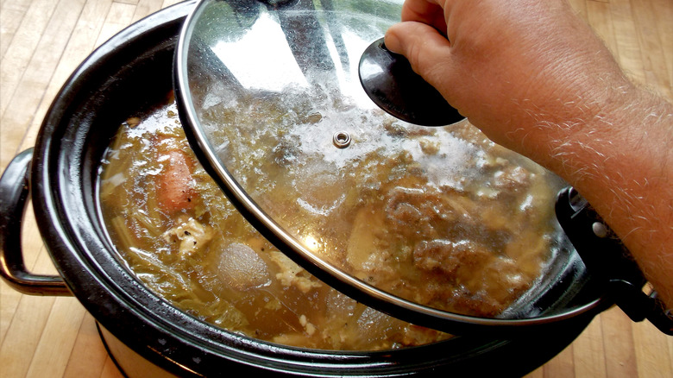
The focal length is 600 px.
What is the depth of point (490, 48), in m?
0.247
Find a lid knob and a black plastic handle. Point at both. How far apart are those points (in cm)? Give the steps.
Lid knob: at (402, 89), depth ~ 30.2 cm
Black plastic handle: at (609, 261), depth ~ 27.2 cm
Offset in the image plane ~ 12.3 cm
Depth offset = 30.2 - 27.2 = 3.0 cm
Straight-line distance = sqrt(offset in the image plane**2 + depth offset**2) = sqrt(12.3**2 + 3.0**2) = 12.7 cm
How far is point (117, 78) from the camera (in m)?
0.361
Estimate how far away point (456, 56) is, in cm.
25.9
